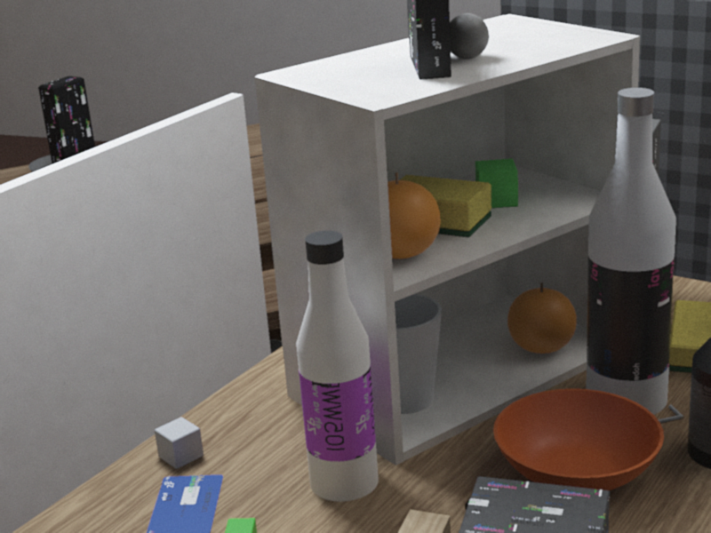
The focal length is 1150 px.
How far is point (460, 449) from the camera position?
1.046 m

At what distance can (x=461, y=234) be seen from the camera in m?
1.065

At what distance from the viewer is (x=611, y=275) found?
1.025 meters

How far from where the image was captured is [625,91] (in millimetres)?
995

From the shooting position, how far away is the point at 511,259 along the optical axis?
1.292 metres

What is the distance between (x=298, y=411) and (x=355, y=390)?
192 mm

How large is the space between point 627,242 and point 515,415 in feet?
0.600

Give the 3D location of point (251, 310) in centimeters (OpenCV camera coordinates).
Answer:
(-15.7, 6.7, 175.0)

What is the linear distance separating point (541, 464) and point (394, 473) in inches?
5.09

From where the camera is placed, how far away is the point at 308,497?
99.2cm

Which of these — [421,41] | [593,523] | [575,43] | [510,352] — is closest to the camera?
[593,523]

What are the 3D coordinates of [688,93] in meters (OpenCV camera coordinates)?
(0.422, -0.219, 1.461)

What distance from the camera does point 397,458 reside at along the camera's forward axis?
40.44 inches

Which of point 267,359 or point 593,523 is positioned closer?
point 593,523

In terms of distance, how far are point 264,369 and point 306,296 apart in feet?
0.565

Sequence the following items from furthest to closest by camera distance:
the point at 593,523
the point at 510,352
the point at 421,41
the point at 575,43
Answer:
the point at 510,352 > the point at 575,43 > the point at 421,41 > the point at 593,523

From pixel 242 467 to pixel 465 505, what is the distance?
8.38 inches

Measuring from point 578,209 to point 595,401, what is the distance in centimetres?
19.0

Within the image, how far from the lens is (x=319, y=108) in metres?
0.957

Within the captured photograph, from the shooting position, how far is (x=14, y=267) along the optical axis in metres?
1.352

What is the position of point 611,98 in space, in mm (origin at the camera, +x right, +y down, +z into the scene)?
(246, -161, 1105)

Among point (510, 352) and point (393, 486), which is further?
point (510, 352)
